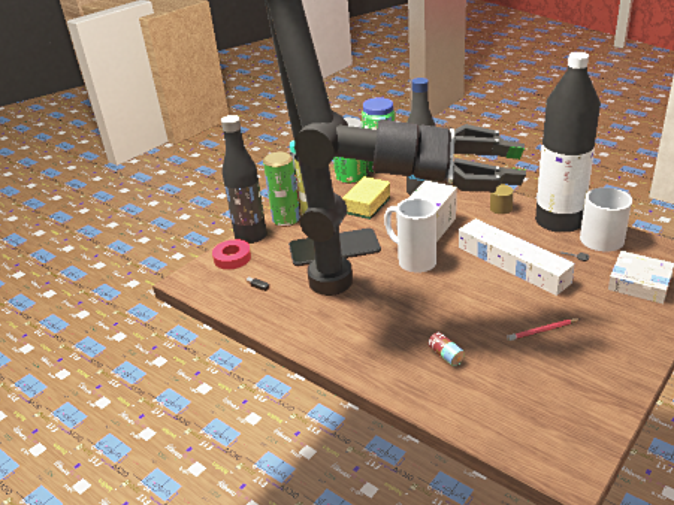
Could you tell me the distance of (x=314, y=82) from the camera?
0.88 m

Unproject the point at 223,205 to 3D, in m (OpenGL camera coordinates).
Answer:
(-0.436, 0.183, -2.685)

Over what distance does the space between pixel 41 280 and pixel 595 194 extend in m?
1.88

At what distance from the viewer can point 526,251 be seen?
1103mm

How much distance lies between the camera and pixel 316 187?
101.8 centimetres

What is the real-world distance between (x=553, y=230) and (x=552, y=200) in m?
0.06

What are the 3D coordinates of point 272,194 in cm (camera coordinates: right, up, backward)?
(-11.7, 10.5, -126.2)

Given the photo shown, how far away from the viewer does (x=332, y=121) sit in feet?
2.93

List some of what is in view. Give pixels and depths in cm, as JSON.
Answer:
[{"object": "bottle", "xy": [568, 148], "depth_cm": 111.7}, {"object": "mug", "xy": [603, 221], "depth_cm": 112.3}, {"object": "can", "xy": [281, 189], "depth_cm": 124.9}, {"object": "box", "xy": [516, 256], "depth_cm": 109.7}]

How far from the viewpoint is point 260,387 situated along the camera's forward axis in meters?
1.86

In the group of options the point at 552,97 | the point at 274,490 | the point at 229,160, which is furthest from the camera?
the point at 274,490

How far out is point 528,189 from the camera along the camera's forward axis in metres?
2.61

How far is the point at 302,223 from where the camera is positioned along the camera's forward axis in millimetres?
1053

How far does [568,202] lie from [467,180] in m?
0.39

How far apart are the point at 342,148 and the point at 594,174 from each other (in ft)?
6.75

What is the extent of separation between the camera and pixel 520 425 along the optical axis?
864mm

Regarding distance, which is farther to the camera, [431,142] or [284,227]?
[284,227]
